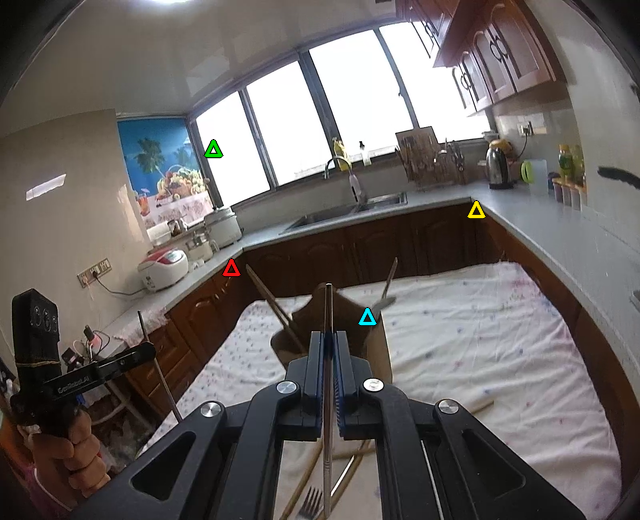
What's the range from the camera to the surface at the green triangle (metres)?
Around 2.08 m

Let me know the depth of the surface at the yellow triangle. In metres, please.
Around 1.01 m

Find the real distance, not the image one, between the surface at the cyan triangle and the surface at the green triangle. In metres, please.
Around 2.51 m

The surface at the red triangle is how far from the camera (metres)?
Around 1.48 m

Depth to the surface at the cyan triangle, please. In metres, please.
Around 0.32 m

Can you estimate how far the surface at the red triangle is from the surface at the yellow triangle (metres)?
Around 1.44 m

